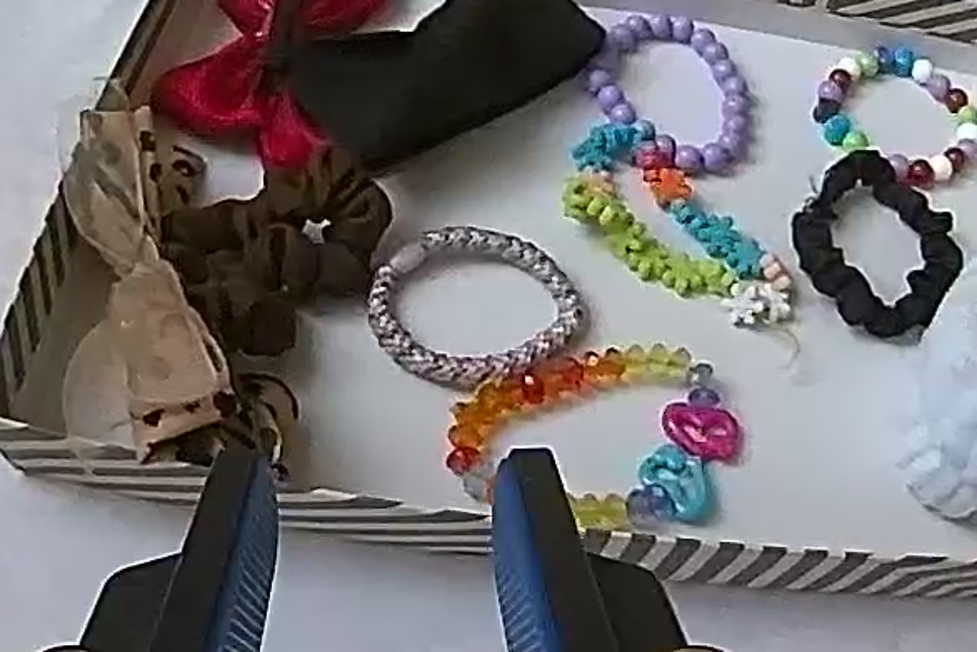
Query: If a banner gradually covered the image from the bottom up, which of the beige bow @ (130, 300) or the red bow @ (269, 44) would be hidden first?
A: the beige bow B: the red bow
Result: A
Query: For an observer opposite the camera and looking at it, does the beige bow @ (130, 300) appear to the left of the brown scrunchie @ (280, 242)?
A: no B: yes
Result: A
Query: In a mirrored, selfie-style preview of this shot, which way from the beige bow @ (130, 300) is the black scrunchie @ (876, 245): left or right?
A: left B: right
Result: A
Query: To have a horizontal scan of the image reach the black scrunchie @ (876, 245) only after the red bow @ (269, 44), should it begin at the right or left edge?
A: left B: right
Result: A
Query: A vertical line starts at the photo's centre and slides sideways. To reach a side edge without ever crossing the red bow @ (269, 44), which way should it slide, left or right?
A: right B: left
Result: A
